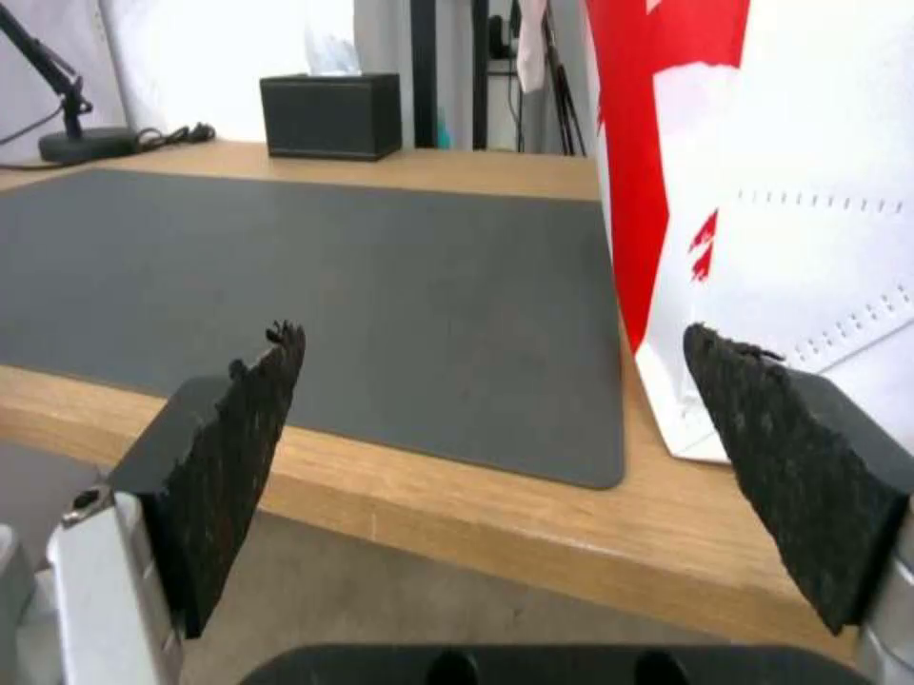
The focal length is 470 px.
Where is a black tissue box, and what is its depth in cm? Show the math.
Position in the image: (331, 117)
Endpoints: (264, 119), (400, 116)
Size in pixels = √((400 − 264)² + (119 − 116)²) = 136 px
True size ≈ 22.8 cm
Distance from the camera = focal length × true size / size in pixels = 470 × 22.8 / 136 = 78.8 cm
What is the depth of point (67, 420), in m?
0.27
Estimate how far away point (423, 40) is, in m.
0.92
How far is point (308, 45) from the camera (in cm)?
77.8
